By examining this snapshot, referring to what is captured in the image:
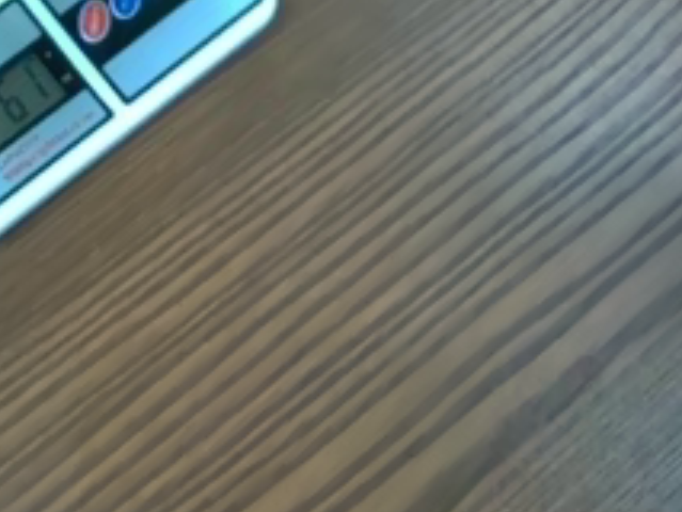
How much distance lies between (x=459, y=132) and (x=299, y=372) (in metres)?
0.110

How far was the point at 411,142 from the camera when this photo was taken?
0.406 m

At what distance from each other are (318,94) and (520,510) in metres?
0.166

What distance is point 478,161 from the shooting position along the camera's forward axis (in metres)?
0.412

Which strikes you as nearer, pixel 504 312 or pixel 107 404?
pixel 107 404

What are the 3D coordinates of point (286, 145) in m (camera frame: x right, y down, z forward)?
(-0.022, -0.041, 0.393)

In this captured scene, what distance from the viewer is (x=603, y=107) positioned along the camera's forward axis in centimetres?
43.0

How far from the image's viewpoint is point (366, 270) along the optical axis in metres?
0.390

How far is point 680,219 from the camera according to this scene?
42.7cm

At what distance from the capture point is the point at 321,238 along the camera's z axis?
1.275 feet

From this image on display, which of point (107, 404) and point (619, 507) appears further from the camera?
point (619, 507)

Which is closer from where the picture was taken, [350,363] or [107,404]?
[107,404]

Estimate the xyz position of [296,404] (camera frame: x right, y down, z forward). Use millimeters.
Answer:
(-17, 53, 372)

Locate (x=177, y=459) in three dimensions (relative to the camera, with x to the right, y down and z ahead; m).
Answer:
(-0.057, 0.071, 0.357)

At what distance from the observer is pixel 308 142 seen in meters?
0.396

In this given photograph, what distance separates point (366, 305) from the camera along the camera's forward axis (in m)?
0.388

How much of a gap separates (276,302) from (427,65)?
0.109 meters

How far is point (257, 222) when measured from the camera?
0.384 metres

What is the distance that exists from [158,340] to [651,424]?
0.589ft

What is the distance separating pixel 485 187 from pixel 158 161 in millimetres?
121

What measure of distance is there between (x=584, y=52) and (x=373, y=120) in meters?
0.087
